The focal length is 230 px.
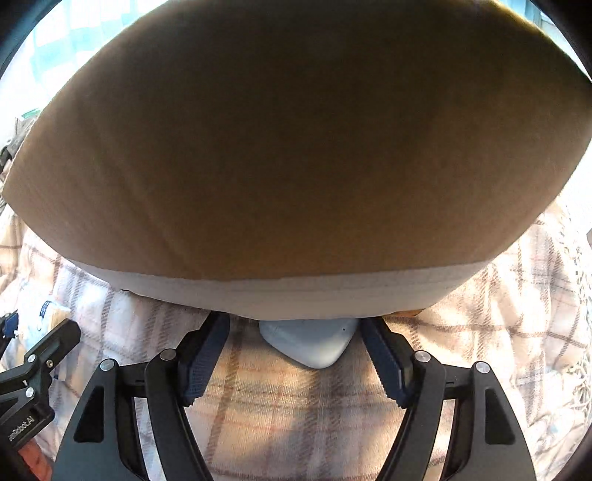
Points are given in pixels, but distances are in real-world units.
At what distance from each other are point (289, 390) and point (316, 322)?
0.118ft

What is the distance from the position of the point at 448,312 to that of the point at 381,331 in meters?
0.047

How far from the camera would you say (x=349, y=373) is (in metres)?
0.096

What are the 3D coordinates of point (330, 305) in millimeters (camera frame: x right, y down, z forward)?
(11, 18, 69)

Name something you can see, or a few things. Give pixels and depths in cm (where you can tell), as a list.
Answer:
- box wall [288, 148]
- small pale grey case [310, 341]: 9.7 cm

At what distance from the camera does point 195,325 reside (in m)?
0.113

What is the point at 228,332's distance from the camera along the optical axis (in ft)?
0.322

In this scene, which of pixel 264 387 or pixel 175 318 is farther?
pixel 175 318

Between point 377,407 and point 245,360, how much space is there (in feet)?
0.229

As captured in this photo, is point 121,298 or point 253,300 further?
point 121,298

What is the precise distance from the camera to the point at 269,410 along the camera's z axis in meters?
0.086

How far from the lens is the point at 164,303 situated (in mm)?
117

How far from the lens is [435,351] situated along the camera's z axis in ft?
0.307

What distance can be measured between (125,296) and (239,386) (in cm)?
9.4

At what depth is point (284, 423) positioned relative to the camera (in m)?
0.082

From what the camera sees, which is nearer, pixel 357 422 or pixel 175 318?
pixel 357 422

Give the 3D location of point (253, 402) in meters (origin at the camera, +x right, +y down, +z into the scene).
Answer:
(-0.020, 0.073, 0.089)

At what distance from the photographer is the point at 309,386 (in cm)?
9.3
